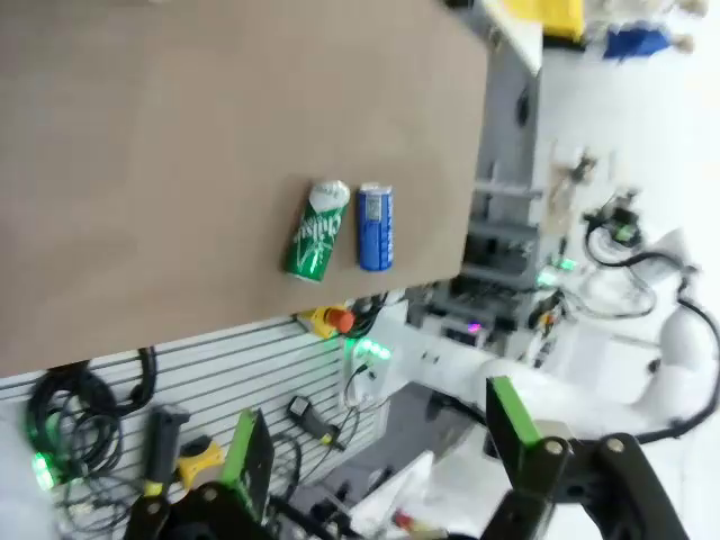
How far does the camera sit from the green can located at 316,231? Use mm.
509 millimetres

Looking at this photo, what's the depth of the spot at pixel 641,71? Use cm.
318.9 centimetres

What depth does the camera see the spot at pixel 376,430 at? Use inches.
42.9 inches

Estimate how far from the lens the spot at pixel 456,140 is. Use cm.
83.7 centimetres

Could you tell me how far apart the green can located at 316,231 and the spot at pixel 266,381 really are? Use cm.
35.2 centimetres

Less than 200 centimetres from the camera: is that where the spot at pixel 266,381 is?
yes

